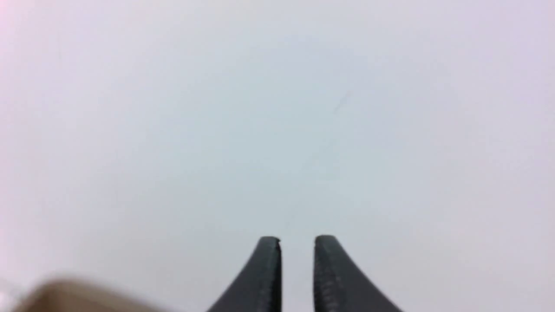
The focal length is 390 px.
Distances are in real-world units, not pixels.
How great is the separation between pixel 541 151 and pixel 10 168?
1.772 ft

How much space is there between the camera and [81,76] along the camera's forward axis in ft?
1.26

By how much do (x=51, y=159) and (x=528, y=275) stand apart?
48.2 cm

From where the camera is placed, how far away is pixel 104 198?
434 millimetres

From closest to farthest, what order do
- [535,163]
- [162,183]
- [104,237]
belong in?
1. [535,163]
2. [162,183]
3. [104,237]

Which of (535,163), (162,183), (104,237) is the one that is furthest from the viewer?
(104,237)

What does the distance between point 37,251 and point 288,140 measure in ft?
1.28

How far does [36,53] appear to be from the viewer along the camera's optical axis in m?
0.39

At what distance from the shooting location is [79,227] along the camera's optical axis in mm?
470

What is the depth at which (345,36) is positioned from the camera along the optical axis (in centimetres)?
32.7

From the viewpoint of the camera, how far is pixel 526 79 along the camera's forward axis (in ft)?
1.01

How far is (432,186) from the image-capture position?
0.34 meters

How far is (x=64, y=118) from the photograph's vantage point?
40.3 cm

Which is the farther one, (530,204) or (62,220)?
(62,220)

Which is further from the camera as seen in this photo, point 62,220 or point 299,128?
point 62,220

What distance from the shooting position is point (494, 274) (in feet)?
1.15

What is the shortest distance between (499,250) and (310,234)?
6.60 inches

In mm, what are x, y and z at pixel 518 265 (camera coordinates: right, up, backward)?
(202, -90, -344)

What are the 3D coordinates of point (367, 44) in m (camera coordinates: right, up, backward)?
(0.067, 0.098, -0.325)

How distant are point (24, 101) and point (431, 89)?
396mm

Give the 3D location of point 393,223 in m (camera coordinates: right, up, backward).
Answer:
(0.096, -0.055, -0.355)

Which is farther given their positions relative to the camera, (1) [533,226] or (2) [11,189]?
(2) [11,189]

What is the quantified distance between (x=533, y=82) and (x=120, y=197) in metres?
0.40
